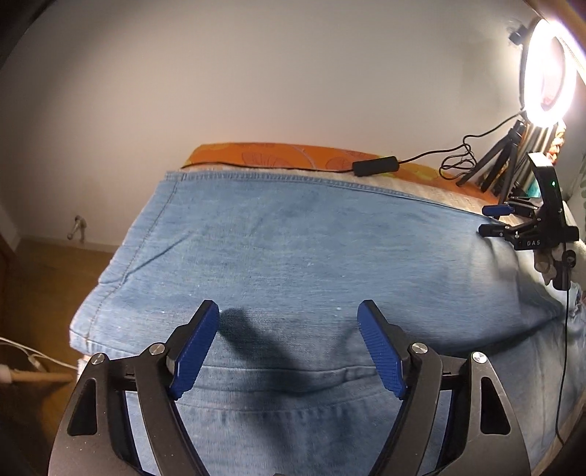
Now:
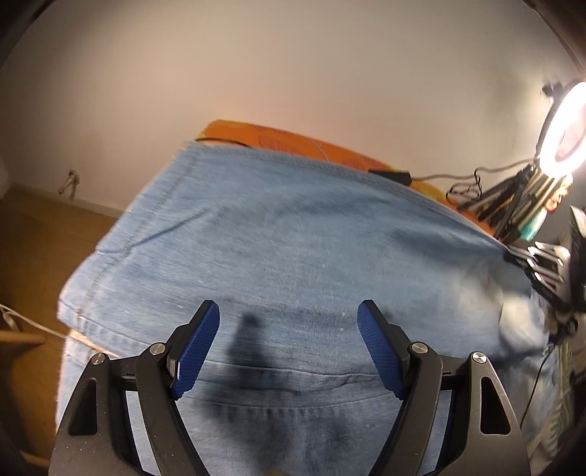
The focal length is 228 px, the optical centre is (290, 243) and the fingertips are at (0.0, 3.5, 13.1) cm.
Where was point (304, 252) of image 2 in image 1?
[288, 254]
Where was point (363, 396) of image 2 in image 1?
[366, 392]
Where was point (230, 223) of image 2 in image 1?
[214, 238]
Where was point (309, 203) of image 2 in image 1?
[288, 208]
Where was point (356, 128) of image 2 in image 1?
[335, 125]
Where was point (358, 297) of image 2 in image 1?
[350, 287]
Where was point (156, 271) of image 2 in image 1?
[150, 292]
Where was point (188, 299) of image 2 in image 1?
[180, 312]
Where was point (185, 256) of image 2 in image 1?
[176, 275]
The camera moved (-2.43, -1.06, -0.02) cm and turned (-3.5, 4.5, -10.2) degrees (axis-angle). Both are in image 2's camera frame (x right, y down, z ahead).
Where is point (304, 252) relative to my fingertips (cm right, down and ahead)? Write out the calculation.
Same point in image 1: (288, 254)
Lens distortion: small
With the camera's turn undone = (288, 254) rotated by (3.5, -4.5, 10.2) degrees = (269, 238)
Parallax in x = 269 - 304 = -35 px
Pixels from centre = 269 - 290 = -21 px
Depth = (focal length * move right - pixels from centre * move ahead) / parallax = (228 * (-2.43) - (-21) * (-0.02)) / (-35) = (-554.04 - 0.42) / (-35) = -554.46 / (-35) = 15.8 cm
Right of the camera = (x - centre x) * depth / focal length = (304 - 290) * 15.8 / 228 = 1.0 cm
Down from the camera = (y - centre y) * depth / focal length = (252 - 243) * 15.8 / 228 = 0.6 cm
From the fingertips = (right, down, depth) - fingertips = (1.0, 0.6, 15.8) - (0.0, 3.5, 13.1) = (1.0, -2.9, 2.7) cm
Between the fingers? no
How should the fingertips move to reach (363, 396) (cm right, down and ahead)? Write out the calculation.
Same point in image 1: (366, 392)
Lens distortion: too large to triangulate
Depth by eye: about 11.2 cm
Right of the camera: about 4.5 cm
Down from the camera: about 9.4 cm
From the fingertips = (right, down, depth) - fingertips = (4.5, 9.4, 11.2) - (0.0, 3.5, 13.1) = (4.5, 5.9, -1.9) cm
Between the fingers? no
